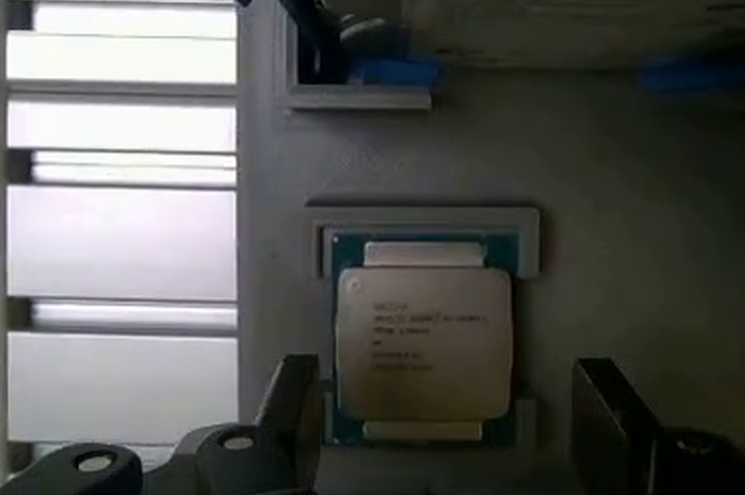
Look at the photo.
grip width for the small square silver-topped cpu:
41 millimeters
